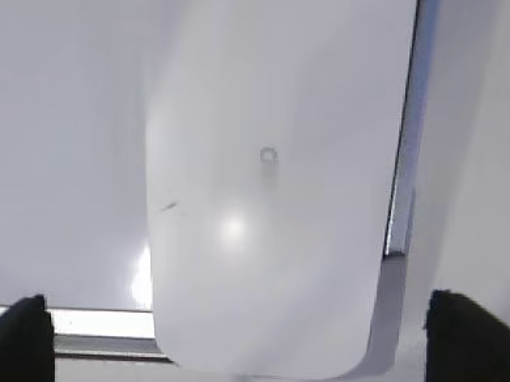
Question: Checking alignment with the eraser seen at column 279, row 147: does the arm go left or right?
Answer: right

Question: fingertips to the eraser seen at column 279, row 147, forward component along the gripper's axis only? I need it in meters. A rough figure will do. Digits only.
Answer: 0.05

